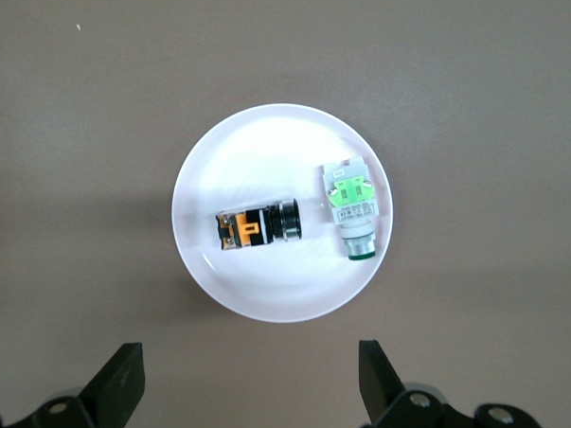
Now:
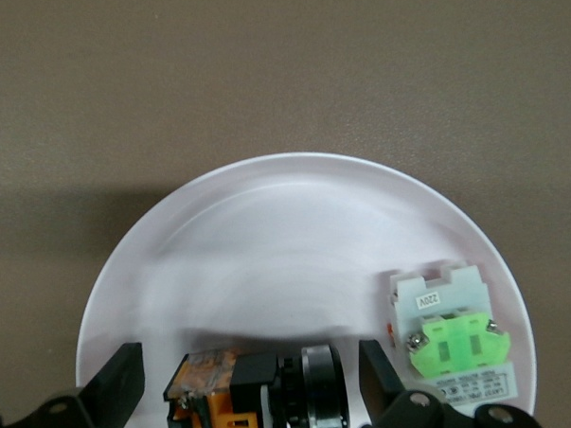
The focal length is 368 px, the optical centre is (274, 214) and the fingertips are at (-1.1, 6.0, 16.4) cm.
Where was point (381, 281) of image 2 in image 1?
[320, 169]
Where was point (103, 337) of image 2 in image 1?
[184, 197]
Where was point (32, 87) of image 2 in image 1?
[140, 77]
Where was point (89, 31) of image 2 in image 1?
[168, 47]
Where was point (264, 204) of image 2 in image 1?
[259, 131]
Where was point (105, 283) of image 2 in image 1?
[184, 171]
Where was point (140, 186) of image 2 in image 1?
[197, 124]
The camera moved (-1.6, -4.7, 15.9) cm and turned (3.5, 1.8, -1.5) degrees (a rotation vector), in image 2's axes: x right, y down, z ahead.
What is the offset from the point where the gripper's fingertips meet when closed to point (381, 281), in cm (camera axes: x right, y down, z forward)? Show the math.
Same point in image 1: (320, 169)
Lens distortion: small
With the camera's turn undone = (320, 169) rotated by (-3.5, -1.8, 1.5) degrees = (309, 193)
Parallax in y = 193 - 281 = -88 px
Pixels from centre = 193 - 214 = -21 px
Depth = (focal length * move down - pixels from centre * move ahead) / parallax = (368 * (-4.7) - (-21) * 15.9) / (-88) = (-1729.6 - (-333.9)) / (-88) = -1395.7 / (-88) = 15.9 cm
Right of the camera = (x - centre x) * depth / focal length = (381 - 274) * 15.9 / 368 = 4.6 cm
Down from the camera = (y - centre y) * depth / focal length = (281 - 214) * 15.9 / 368 = 2.9 cm
From the fingertips = (right, down, depth) - fingertips = (4.6, 2.9, 15.9) - (-1.1, 6.0, 16.4) = (5.7, -3.1, -0.5) cm
Would closing now pinch that exact spot? no
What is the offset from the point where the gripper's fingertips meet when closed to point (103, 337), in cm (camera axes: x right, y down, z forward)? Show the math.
Same point in image 1: (184, 197)
Lens distortion: small
With the camera's turn undone = (184, 197) rotated by (-3.5, -1.8, 1.5) degrees = (172, 217)
Parallax in y = 217 - 337 = -120 px
Pixels from centre = 217 - 214 = 3 px
Depth = (focal length * move down - pixels from centre * move ahead) / parallax = (368 * (-4.7) - 3 * 15.9) / (-120) = (-1729.6 - 47.7) / (-120) = -1777.3 / (-120) = 14.8 cm
Right of the camera = (x - centre x) * depth / focal length = (103 - 274) * 14.8 / 368 = -6.9 cm
Down from the camera = (y - centre y) * depth / focal length = (337 - 214) * 14.8 / 368 = 4.9 cm
From the fingertips = (right, down, depth) - fingertips = (-6.9, 4.9, 14.8) - (-1.1, 6.0, 16.4) = (-5.8, -1.1, -1.6) cm
Would closing now pinch that exact spot? no
